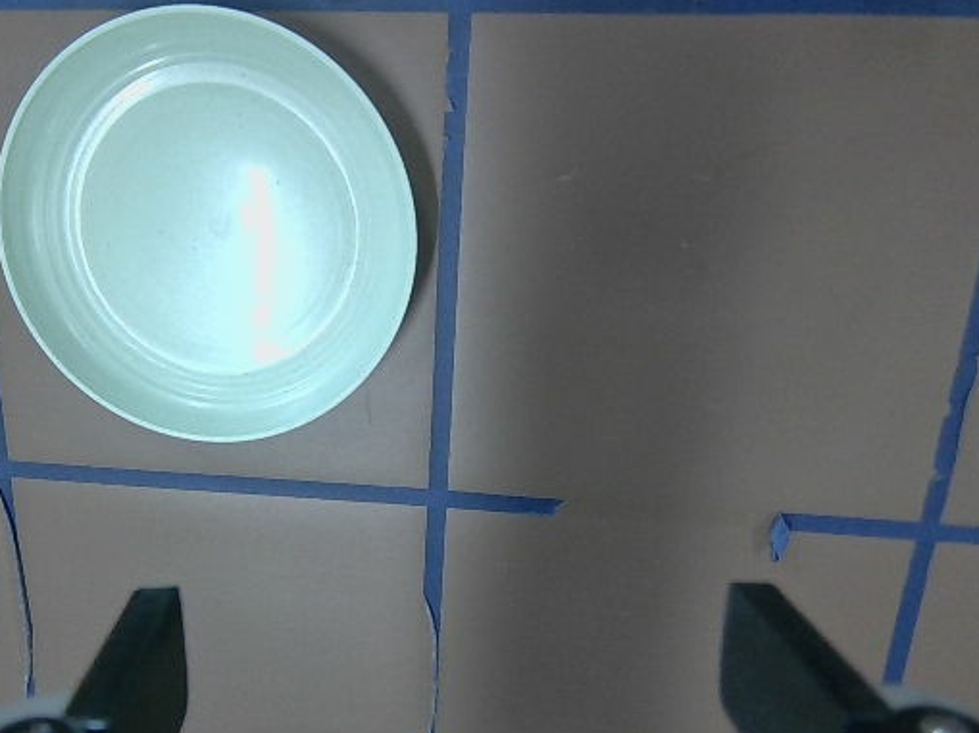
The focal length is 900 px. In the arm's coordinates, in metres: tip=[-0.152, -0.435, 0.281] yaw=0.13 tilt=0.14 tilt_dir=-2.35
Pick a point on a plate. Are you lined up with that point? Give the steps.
Plate: at (206, 235)
Spot straight below the gripper: (487, 300)
Offset right in the image ≈ -0.132 m
Offset up in the image ≈ 0.031 m
Image right, in the arm's axes = (cos(yaw), sin(yaw)) = (cos(0.13), sin(0.13)) = (0.992, 0.130)
Image up, in the arm's axes = (-sin(yaw), cos(yaw)) = (-0.130, 0.992)
Move = offset right × image right + offset up × image up = -0.132 × (0.992, 0.130) + 0.031 × (-0.130, 0.992) = (-0.135, 0.014) m
New position = tip + move = (-0.152, -0.435) + (-0.135, 0.014) = (-0.287, -0.421) m
Length of the move = √((-0.135)² + 0.014²) = 0.136 m
Lined up (within 0.02 m)? 0.136 ≥ 0.02, so no
